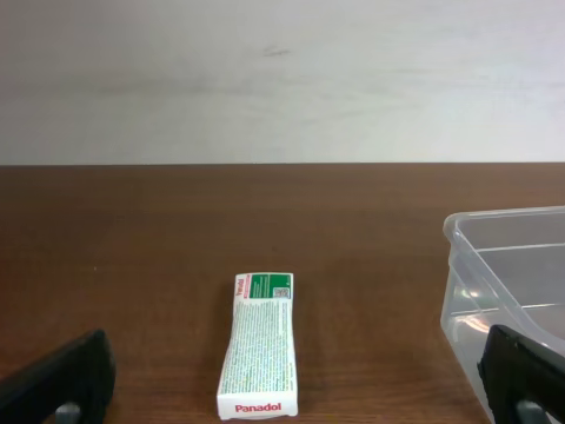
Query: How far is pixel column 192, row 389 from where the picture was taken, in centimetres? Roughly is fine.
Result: 28 centimetres
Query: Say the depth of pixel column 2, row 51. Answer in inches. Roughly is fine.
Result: 22 inches
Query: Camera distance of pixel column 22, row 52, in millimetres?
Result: 560 millimetres
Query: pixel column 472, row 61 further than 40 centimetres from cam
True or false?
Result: True
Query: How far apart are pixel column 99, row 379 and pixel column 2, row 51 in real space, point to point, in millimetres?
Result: 649 millimetres
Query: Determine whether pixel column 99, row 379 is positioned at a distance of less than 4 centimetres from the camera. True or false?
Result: False
